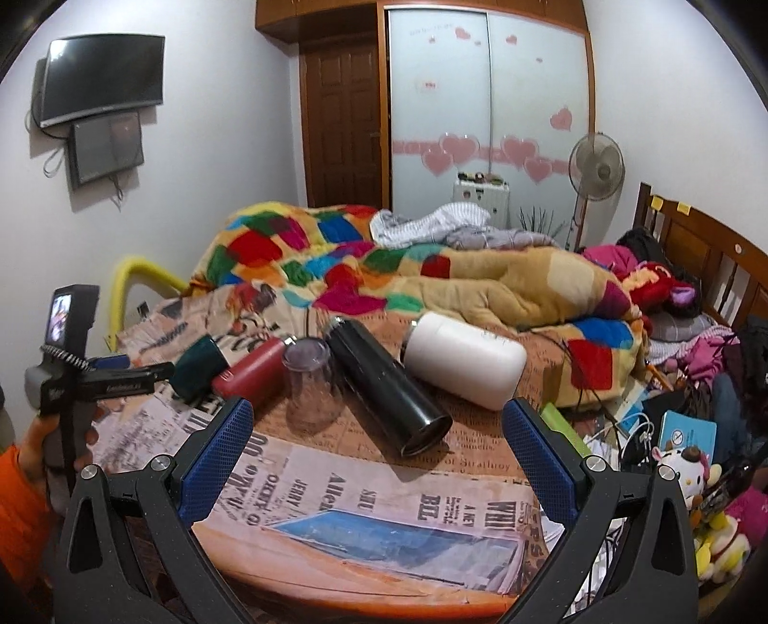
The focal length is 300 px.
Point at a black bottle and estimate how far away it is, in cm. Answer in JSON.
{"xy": [389, 384], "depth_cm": 29.8}
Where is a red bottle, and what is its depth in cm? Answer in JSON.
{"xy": [249, 374], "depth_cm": 32.4}
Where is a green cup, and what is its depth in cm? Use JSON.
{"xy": [199, 367], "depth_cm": 34.6}
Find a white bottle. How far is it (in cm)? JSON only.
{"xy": [463, 367], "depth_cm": 30.6}
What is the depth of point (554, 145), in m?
1.550
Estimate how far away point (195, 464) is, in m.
0.070
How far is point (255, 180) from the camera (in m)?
2.057
